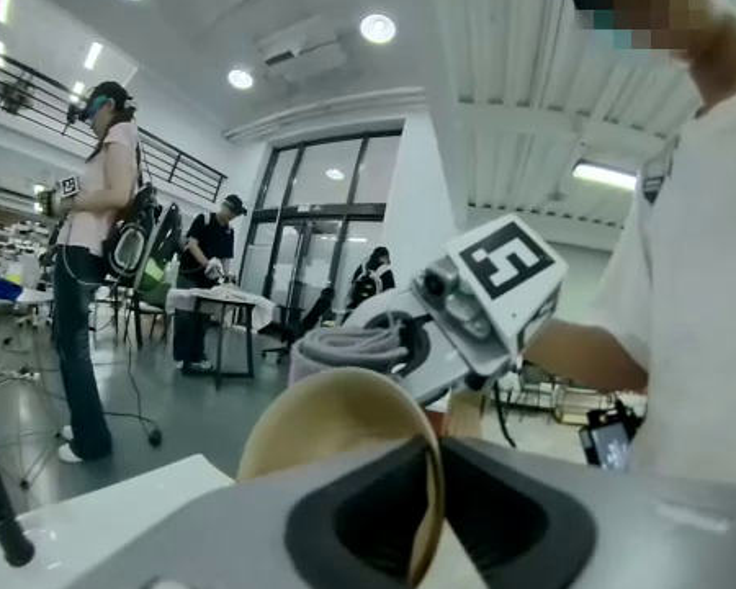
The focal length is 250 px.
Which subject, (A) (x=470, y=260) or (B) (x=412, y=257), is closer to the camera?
(A) (x=470, y=260)

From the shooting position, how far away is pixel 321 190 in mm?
5218

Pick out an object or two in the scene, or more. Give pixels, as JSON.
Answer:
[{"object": "bowl", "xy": [334, 416]}]

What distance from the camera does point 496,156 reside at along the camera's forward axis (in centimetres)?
223.5

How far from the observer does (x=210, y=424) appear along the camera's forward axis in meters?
1.351

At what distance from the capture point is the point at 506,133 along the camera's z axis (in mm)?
1874

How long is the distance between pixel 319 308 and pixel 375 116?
3.934 metres

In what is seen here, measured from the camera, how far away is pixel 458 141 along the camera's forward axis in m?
1.935

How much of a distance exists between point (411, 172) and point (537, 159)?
231.3 centimetres

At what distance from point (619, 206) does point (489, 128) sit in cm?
219.7

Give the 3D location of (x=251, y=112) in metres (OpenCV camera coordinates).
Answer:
(-3.021, -4.424, 5.366)

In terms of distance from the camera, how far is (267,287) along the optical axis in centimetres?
538.5

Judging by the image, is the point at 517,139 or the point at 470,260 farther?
the point at 517,139

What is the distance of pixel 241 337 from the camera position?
4.272 meters

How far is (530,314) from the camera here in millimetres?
126

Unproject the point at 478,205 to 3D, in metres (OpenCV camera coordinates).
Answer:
(1.620, -1.397, 3.421)

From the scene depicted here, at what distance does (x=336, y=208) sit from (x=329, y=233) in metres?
0.499

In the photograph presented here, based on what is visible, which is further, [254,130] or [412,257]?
[254,130]
